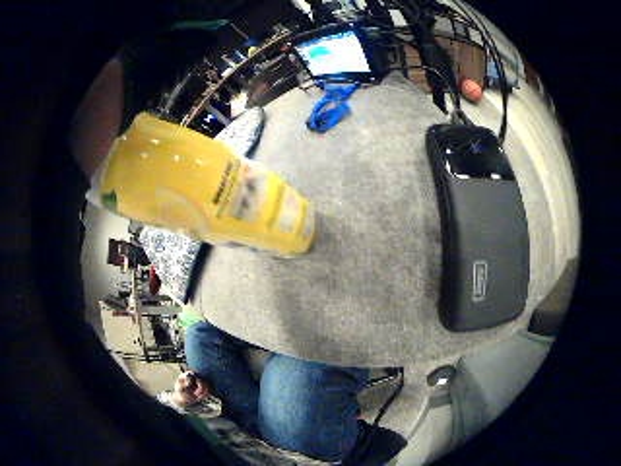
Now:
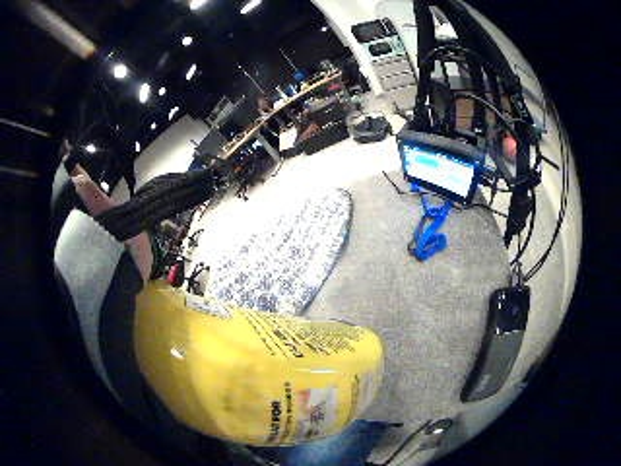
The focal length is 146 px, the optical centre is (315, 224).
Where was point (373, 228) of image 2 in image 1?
[280, 125]
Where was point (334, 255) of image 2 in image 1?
[244, 155]
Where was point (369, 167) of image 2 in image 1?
hidden
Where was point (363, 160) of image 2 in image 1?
hidden
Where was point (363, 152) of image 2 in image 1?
hidden
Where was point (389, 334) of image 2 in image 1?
hidden
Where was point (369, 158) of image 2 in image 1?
hidden
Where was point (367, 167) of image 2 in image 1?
hidden
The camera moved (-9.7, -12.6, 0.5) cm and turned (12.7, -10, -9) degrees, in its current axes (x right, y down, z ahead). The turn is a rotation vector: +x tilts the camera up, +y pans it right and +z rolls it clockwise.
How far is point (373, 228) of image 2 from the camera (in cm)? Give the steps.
In image 1: (280, 125)
Lens distortion: too large to triangulate
Estimated depth: about 24.7 cm
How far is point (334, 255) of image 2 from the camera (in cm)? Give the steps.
In image 1: (244, 155)
Lens distortion: too large to triangulate
Estimated depth: about 24.6 cm
